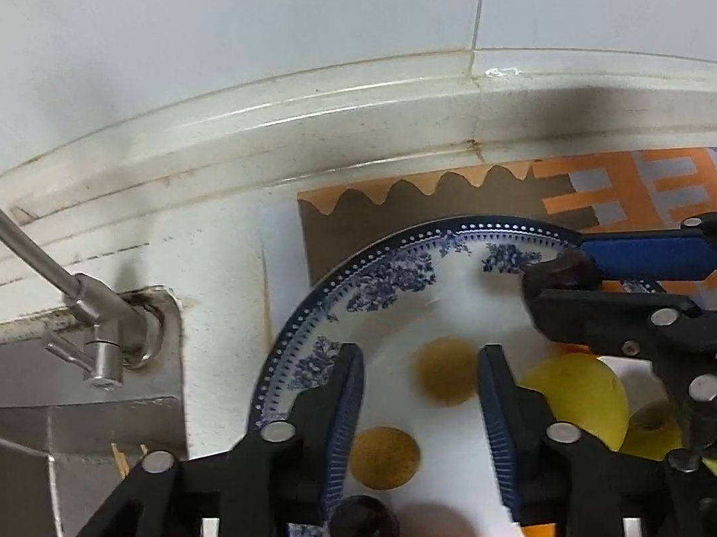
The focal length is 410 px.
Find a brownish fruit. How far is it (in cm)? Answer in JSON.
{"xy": [447, 370], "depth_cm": 17.3}
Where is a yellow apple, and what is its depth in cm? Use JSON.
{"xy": [579, 400], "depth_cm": 12.8}
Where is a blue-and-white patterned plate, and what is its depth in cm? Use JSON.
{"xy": [372, 266], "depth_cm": 18.8}
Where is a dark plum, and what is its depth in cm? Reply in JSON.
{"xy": [363, 528], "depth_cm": 12.3}
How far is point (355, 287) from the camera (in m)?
0.183
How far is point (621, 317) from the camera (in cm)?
10.1
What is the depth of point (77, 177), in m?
0.178
